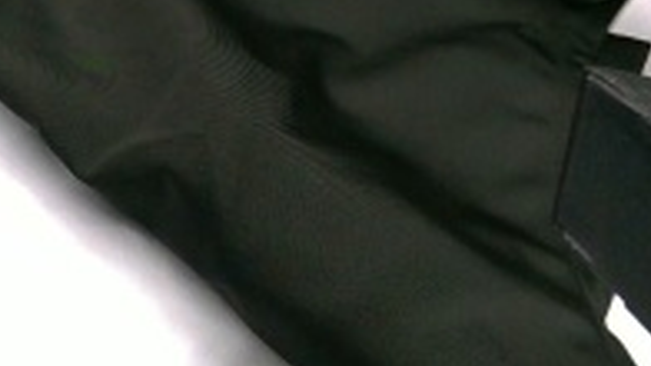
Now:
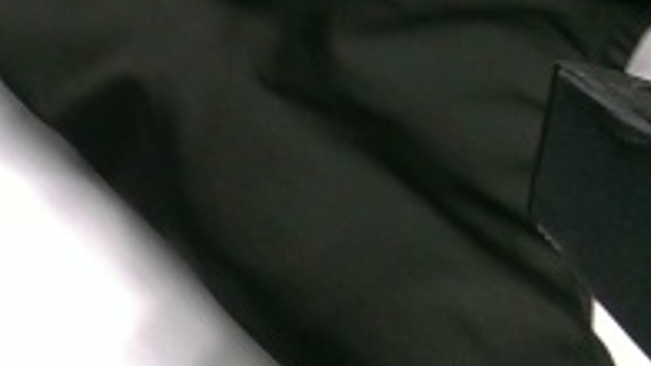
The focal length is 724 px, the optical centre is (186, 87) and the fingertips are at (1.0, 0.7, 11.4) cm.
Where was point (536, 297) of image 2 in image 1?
[552, 305]
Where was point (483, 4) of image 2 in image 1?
[457, 24]
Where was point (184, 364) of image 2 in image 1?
out of view
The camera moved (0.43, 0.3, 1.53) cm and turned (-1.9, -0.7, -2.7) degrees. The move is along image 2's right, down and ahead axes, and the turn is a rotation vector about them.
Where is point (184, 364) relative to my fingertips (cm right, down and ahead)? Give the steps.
In image 1: out of view, so can't triangulate
Depth ≈ 14.9 cm
Right of the camera = (x - centre x) * depth / focal length = (184 - 186) * 14.9 / 724 = 0.0 cm
Down from the camera = (y - centre y) * depth / focal length = (364 - 87) * 14.9 / 724 = 5.7 cm
Offset = (right, down, depth) - fingertips = (0.0, 5.7, 14.9) - (1.0, 0.7, 11.4) = (-1.0, 5.0, 3.5) cm
Between the fingers? no
